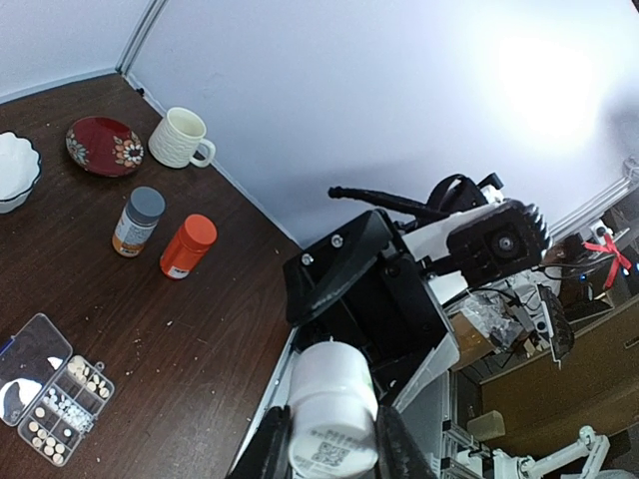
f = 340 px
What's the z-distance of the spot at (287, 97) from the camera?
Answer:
About 66.5 centimetres.
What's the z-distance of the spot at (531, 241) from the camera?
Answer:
About 15.4 centimetres.
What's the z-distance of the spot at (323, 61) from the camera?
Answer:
About 60.8 centimetres.
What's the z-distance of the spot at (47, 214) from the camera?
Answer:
About 37.6 centimetres.
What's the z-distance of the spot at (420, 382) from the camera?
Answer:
About 15.5 centimetres.
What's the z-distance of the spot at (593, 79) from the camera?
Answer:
About 47.3 centimetres.
